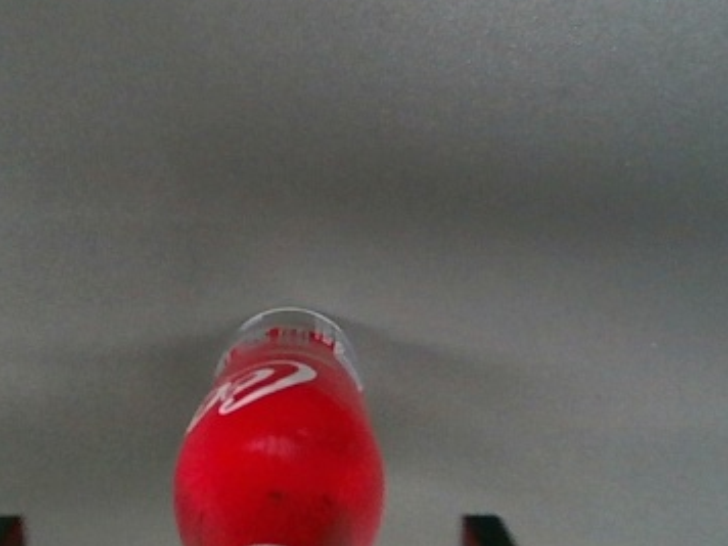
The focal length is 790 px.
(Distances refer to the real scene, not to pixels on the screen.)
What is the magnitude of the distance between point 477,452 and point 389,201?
10.3 centimetres

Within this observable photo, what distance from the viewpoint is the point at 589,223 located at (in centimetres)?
30.1

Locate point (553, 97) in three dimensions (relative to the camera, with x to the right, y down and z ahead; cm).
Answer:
(6.8, -6.4, 29.4)

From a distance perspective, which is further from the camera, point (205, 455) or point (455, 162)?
point (455, 162)

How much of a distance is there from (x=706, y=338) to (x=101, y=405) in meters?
0.23

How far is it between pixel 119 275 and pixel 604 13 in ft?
0.66

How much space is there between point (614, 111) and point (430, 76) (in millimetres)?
69

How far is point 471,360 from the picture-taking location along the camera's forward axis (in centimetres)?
30.5

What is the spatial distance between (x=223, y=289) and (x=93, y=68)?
0.310ft

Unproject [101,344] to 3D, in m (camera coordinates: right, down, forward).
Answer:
(-0.100, 0.027, 0.292)

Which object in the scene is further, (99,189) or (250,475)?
(99,189)

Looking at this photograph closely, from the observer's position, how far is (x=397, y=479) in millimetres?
308

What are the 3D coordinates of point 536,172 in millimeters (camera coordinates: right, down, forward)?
(63, -37, 297)

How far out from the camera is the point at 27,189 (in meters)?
0.28

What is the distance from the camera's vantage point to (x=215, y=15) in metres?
0.28

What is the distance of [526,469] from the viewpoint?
31.2 centimetres

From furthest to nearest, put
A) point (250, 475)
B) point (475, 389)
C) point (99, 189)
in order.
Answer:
point (475, 389) → point (99, 189) → point (250, 475)

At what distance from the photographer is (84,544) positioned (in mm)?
302

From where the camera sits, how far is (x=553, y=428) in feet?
1.02

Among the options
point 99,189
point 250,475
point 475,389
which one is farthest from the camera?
point 475,389

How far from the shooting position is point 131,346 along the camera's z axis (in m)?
0.29

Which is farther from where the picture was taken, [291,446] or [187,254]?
[187,254]

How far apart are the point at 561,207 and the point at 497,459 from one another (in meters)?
0.10
